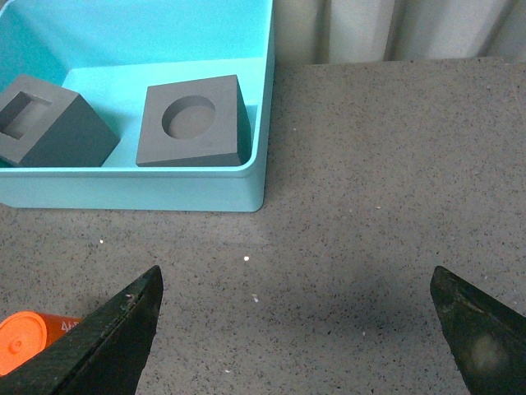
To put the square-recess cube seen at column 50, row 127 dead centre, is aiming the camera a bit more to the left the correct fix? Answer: Yes
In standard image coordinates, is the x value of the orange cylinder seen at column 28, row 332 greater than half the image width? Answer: No
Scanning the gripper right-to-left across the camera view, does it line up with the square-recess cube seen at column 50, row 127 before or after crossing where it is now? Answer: After
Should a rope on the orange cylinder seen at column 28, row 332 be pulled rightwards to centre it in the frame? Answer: Yes
